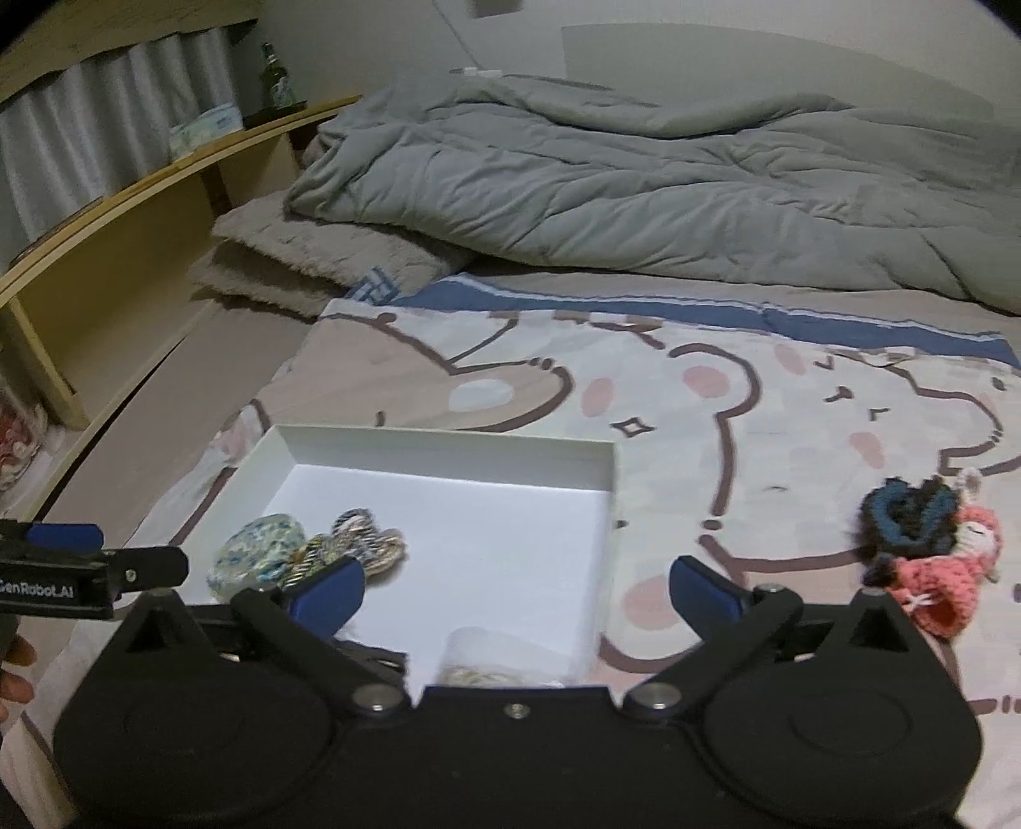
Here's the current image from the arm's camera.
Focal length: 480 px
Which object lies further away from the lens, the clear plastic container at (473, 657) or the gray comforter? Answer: The gray comforter
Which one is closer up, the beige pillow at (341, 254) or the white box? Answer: The white box
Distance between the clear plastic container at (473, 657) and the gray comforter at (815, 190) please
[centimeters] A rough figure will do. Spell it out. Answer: Seventy-seven centimetres
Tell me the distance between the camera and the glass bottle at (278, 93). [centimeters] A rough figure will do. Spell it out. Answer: Eighty-eight centimetres
